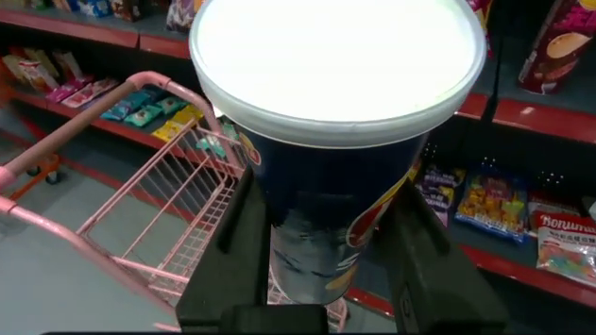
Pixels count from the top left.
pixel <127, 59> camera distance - 142 cm
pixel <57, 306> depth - 131 cm
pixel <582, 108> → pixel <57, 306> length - 185 cm
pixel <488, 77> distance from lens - 56 cm
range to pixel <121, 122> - 124 cm
